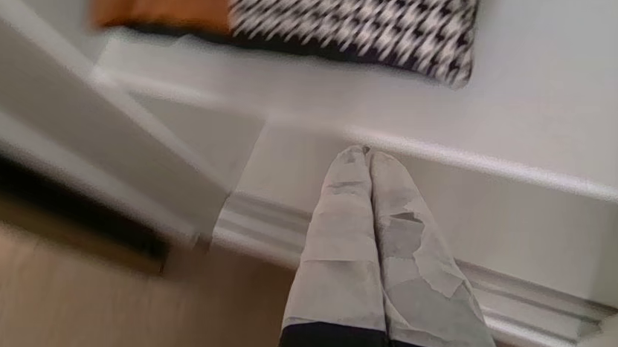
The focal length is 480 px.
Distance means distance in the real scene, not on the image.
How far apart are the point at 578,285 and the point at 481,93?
47.8 cm

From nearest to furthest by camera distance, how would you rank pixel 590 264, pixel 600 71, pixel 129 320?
1. pixel 600 71
2. pixel 590 264
3. pixel 129 320

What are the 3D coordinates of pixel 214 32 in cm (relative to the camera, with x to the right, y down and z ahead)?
(-9.9, -14.7, 50.8)

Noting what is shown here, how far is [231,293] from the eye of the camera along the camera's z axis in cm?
102.4

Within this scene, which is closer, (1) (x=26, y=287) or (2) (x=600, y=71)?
(2) (x=600, y=71)

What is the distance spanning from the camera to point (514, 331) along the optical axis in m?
0.779

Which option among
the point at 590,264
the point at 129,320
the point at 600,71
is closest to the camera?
the point at 600,71

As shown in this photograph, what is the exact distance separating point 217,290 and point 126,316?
25.4 centimetres

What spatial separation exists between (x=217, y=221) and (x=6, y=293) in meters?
0.715

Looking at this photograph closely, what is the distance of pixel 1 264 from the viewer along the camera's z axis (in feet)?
4.238

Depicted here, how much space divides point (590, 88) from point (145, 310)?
100.9 cm

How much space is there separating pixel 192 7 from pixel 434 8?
0.242m

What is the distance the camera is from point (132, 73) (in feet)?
1.905

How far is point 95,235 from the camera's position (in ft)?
2.956

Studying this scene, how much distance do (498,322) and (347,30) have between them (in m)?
0.585

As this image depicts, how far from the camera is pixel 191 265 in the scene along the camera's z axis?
3.572 ft

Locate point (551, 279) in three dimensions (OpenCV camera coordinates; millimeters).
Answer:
(397, 175, 764)

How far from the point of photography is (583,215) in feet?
2.573

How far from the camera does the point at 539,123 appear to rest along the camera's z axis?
16.67 inches

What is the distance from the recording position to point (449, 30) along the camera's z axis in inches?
16.40

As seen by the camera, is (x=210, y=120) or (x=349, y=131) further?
(x=210, y=120)

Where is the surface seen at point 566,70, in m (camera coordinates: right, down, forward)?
(0.237, -0.094, 0.436)

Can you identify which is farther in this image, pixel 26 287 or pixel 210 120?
pixel 26 287
